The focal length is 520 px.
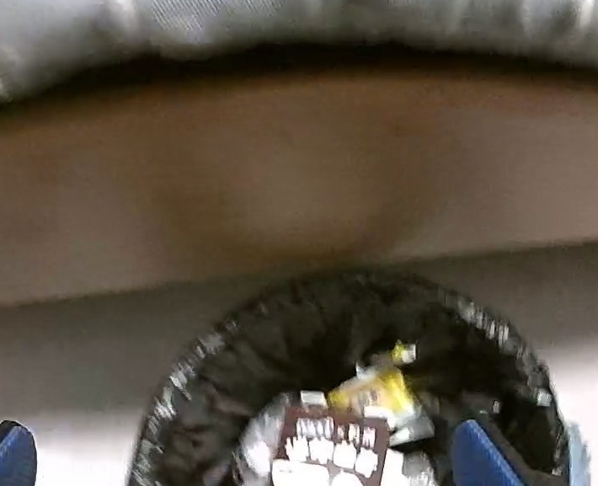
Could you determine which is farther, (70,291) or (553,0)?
(70,291)

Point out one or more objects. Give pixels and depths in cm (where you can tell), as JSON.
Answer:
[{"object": "black bag", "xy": [179, 433], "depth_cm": 28.4}, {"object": "yellow wrapper", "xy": [373, 391]}]

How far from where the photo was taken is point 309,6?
130mm

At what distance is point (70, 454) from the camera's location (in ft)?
1.624

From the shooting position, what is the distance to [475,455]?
105mm

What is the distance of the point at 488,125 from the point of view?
226mm

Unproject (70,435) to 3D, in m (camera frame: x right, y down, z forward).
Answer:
(-0.251, 0.211, 0.505)

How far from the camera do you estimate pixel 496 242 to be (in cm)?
34.6

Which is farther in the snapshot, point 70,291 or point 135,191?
point 70,291

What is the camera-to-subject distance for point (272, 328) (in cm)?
32.8

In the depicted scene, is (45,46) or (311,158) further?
(311,158)

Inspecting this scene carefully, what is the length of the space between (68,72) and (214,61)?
0.200 ft

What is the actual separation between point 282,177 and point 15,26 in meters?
0.142

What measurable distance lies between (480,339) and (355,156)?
181mm

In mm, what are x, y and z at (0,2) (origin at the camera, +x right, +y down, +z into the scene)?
(-78, -67, 112)

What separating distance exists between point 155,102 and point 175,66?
0.016 m

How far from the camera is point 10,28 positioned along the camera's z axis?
11.8cm

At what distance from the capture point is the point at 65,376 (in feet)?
1.748
